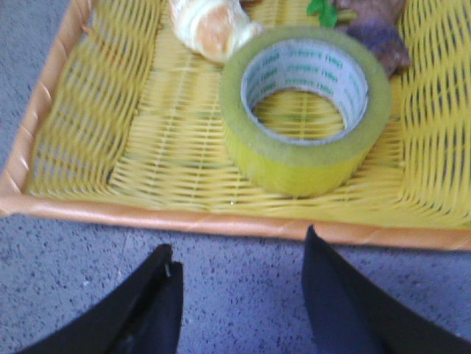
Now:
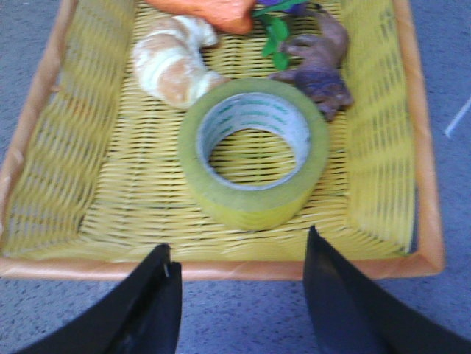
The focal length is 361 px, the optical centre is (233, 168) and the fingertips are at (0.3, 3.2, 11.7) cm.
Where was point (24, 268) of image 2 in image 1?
[51, 207]
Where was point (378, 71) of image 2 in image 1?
[444, 27]
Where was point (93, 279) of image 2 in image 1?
[124, 225]
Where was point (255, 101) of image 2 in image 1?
[306, 50]
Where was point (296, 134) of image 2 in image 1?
[349, 92]
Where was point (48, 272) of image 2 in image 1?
[76, 213]
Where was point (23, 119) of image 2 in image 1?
[53, 53]
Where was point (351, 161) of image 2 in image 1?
[408, 129]
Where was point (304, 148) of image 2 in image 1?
[359, 106]
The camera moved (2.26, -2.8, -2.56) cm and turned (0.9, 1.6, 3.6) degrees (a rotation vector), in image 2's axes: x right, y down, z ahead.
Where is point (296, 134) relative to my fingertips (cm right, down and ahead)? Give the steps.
Match in image 1: (349, 92)
Lens distortion: small
Corrected for the turn = (349, 92) rotated by (-0.9, -1.6, -3.6) degrees = (333, 92)
Disparity in y = 92 - 134 = -42 px
Pixels from centre = 92 - 168 = -76 px
Depth = (focal length * move down - pixels from centre * move ahead) / disparity = (361 * (-2.8) - (-76) * (-2.56)) / (-42) = (-1010.8 - 194.56) / (-42) = -1205.36 / (-42) = 28.7 cm
Right of the camera = (x - centre x) * depth / focal length = (296 - 233) * 28.7 / 361 = 5.0 cm
Down from the camera = (y - centre y) * depth / focal length = (134 - 168) * 28.7 / 361 = -2.7 cm
Offset = (right, down, depth) - fingertips = (5.0, -2.7, 28.7) - (0.3, 3.2, 11.7) = (4.7, -5.9, 17.0) cm
Would the fingertips close on that exact spot? no
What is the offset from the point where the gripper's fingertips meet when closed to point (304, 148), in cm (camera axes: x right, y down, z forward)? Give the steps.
Match in image 1: (359, 106)
Lens distortion: small
Corrected for the turn = (359, 106) rotated by (-0.9, -1.6, -3.6) degrees = (344, 105)
Disparity in y = 105 - 148 = -43 px
Pixels from centre = 105 - 168 = -63 px
Depth = (focal length * move down - pixels from centre * move ahead) / disparity = (361 * (-2.8) - (-63) * (-2.56)) / (-43) = (-1010.8 - 161.28) / (-43) = -1172.08 / (-43) = 27.3 cm
Right of the camera = (x - centre x) * depth / focal length = (304 - 233) * 27.3 / 361 = 5.4 cm
Down from the camera = (y - centre y) * depth / focal length = (148 - 168) * 27.3 / 361 = -1.5 cm
Offset = (right, down, depth) - fingertips = (5.4, -1.5, 27.3) - (0.3, 3.2, 11.7) = (5.1, -4.7, 15.6) cm
Would the fingertips close on that exact spot? no
